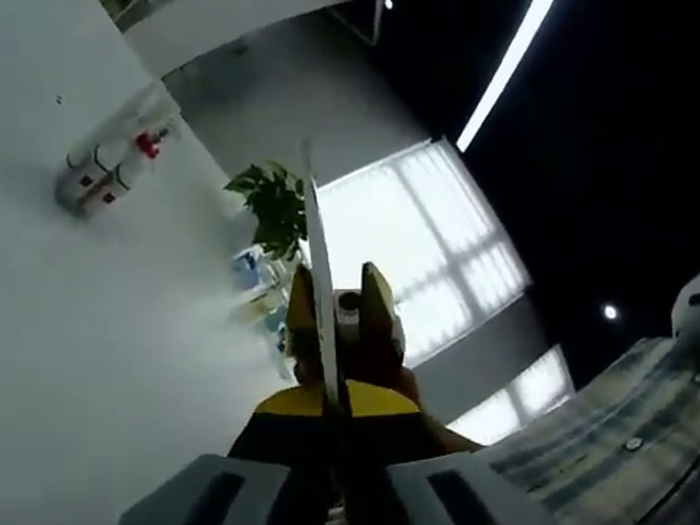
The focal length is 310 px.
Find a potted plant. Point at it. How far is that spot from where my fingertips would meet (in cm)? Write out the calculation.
Where the fingertips would meet: at (327, 359), depth ≈ 12.4 cm
Potted plant: at (272, 193), depth ≈ 109.8 cm
Ahead = object depth − fingertip depth = 109.8 − 12.4 = 97.4 cm
Right of the fingertips ≈ -21.9 cm
Down from the fingertips ≈ -23.0 cm
Distance = √(ahead² + right² + down²) = √(97.4² + (-21.9)² + (-23.0)²) = 102.4 cm
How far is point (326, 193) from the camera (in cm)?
268.3
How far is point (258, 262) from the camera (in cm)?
101.0
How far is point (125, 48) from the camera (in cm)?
63.6
